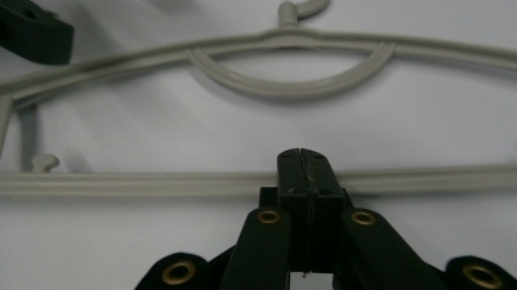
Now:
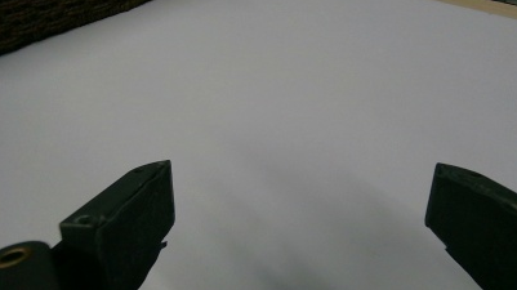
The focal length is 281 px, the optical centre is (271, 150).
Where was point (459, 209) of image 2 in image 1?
on the gripper
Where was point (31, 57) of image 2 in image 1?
out of view
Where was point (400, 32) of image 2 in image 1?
[456, 13]
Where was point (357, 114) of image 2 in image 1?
[365, 165]
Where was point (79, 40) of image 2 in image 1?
out of view
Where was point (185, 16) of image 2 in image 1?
out of view
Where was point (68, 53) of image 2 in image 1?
out of view
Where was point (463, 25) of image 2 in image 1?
out of view
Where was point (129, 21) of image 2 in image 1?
out of view
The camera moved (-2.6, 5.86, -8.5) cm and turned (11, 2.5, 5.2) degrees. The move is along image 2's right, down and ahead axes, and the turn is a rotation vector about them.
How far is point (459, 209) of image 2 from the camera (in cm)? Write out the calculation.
Same point in image 1: it moves with the camera, so can't triangulate
Estimated depth ≈ 7.6 cm
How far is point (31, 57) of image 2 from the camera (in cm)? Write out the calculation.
Same point in image 1: out of view, so can't triangulate
Estimated depth ≈ 29.4 cm
